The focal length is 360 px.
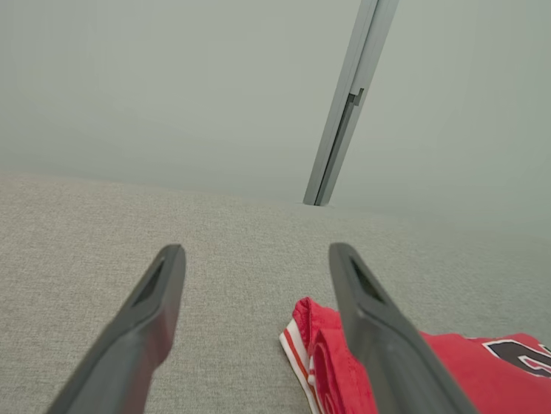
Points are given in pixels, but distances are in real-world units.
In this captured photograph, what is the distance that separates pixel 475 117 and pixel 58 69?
0.785 metres

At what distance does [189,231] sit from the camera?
1.192ft

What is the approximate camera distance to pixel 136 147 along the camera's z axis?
659mm

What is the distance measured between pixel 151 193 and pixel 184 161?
26.6cm

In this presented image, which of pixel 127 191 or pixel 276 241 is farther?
pixel 127 191

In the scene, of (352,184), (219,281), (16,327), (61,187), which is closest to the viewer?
(16,327)

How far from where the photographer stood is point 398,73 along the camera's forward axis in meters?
0.697

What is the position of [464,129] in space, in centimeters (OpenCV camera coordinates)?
(39.3, -16.0, 76.9)

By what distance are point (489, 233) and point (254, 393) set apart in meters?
0.485

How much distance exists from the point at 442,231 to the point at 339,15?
1.296 ft

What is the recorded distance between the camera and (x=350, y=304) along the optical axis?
0.086 metres

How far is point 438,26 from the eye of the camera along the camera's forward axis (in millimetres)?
665

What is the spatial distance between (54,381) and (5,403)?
0.024 meters

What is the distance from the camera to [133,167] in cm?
67.7

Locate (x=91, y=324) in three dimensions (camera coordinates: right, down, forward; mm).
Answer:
(-121, 77, 236)

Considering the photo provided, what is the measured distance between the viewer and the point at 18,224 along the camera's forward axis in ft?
1.041

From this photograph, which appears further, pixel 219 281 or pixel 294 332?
pixel 219 281

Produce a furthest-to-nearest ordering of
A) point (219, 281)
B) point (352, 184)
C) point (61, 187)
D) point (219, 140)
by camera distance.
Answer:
point (352, 184), point (219, 140), point (61, 187), point (219, 281)

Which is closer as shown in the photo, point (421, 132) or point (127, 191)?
point (127, 191)

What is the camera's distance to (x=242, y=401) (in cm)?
21.3

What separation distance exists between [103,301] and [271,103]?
500 mm

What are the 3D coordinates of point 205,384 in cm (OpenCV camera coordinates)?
(-4.2, 10.5, 21.6)

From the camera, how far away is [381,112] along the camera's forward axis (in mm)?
729
